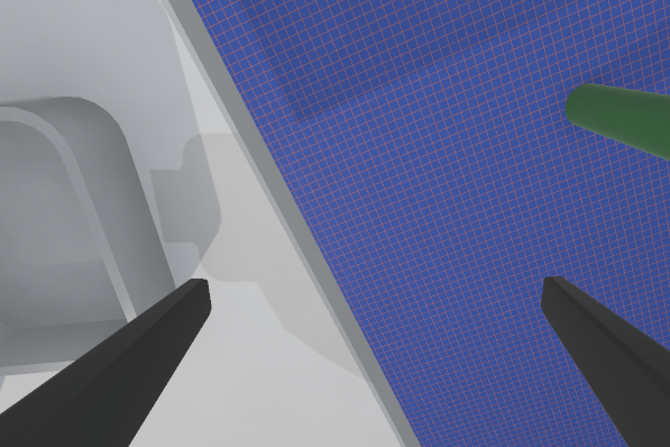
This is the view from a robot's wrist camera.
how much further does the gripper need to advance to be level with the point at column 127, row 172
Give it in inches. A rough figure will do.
3 inches

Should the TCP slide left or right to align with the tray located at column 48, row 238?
left

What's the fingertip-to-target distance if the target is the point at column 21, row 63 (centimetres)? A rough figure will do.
18 centimetres

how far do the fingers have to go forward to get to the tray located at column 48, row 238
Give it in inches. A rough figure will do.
4 inches

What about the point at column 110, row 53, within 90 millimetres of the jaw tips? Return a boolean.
false

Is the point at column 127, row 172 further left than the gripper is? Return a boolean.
true

